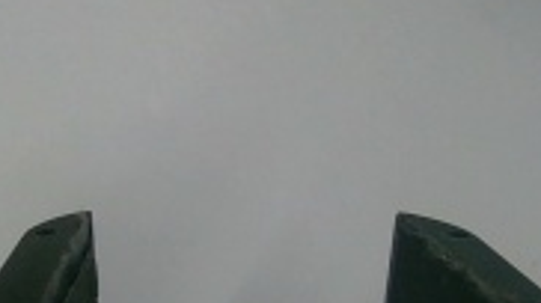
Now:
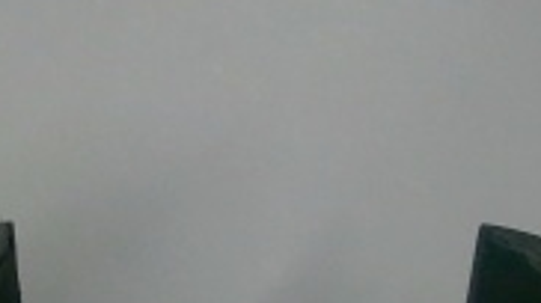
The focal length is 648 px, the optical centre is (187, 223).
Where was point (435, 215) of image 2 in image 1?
[385, 220]
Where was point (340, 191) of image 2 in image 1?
[288, 207]
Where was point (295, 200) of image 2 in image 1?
[244, 221]
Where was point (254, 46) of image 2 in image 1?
[191, 67]
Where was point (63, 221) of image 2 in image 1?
hidden
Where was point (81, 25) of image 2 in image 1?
[16, 66]
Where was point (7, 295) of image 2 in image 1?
on the gripper
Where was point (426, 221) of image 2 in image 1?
[376, 227]
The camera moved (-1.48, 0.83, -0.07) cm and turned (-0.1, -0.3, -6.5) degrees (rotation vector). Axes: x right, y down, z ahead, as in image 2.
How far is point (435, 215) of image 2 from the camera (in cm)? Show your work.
In image 1: (385, 220)
Lens distortion: small
With the camera's turn undone = (385, 220) rotated by (0.1, 0.3, 6.5) degrees = (388, 242)
Disparity in x = 388 − 435 = -47 px
Pixels from centre = 388 − 187 = 201 px
Depth = (focal length × move right − pixels from centre × move ahead) / disparity = (648 × (-1.48) − 201 × (-0.07)) / (-47) = (-959.04 − (-14.07)) / (-47) = -944.97 / (-47) = 20.1 cm
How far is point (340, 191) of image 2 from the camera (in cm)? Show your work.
In image 1: (288, 207)
Lens distortion: small
With the camera's turn undone = (288, 207) rotated by (0.1, 0.3, 6.5) degrees = (293, 218)
Disparity in x = 293 − 340 = -47 px
Pixels from centre = 293 − 187 = 106 px
Depth = (focal length × move right − pixels from centre × move ahead) / disparity = (648 × (-1.48) − 106 × (-0.07)) / (-47) = (-959.04 − (-7.42)) / (-47) = -951.62 / (-47) = 20.2 cm
